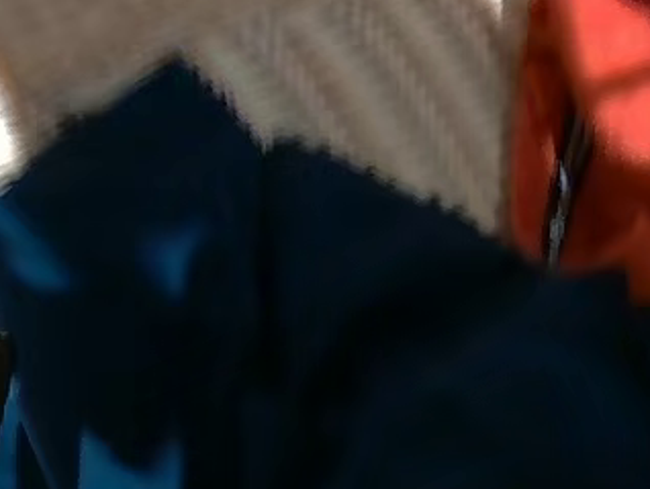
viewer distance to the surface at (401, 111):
18cm.
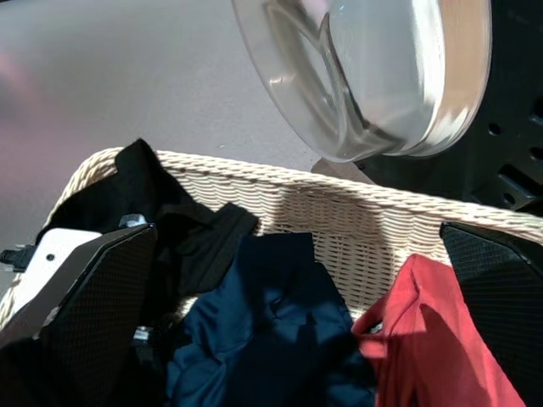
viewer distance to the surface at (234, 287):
28cm.
